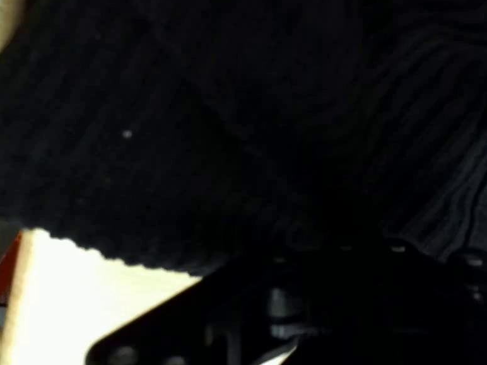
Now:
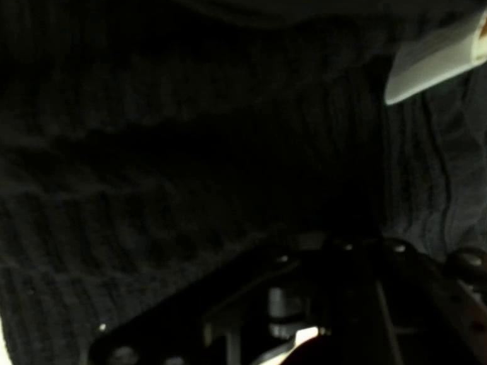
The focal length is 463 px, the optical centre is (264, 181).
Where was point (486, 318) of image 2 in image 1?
on the gripper
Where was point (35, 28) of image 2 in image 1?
out of view
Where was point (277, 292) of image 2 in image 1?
on the gripper
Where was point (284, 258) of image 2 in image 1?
on the gripper
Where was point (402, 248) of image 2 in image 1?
on the gripper
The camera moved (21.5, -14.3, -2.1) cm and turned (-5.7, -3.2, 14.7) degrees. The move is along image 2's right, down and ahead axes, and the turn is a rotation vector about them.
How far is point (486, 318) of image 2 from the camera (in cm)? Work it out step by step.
Match in image 1: it moves with the camera, so can't triangulate
Depth by eye ~ 9.2 cm
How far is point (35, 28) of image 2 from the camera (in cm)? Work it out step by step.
Match in image 1: out of view, so can't triangulate
Depth by eye ~ 10.5 cm
